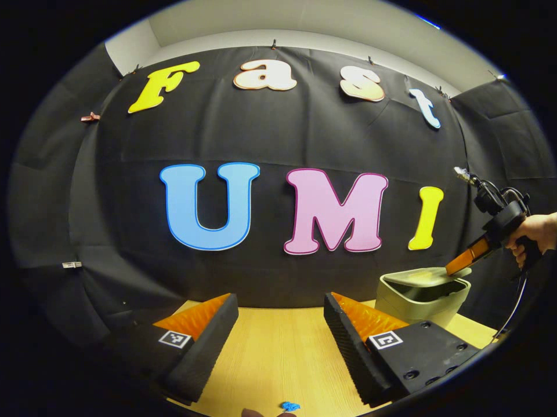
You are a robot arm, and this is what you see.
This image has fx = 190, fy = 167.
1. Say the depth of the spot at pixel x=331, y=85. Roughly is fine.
22 inches
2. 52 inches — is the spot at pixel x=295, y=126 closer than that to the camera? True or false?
true
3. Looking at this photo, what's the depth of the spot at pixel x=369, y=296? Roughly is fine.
25 inches
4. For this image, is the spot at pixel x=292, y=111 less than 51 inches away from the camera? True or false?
true
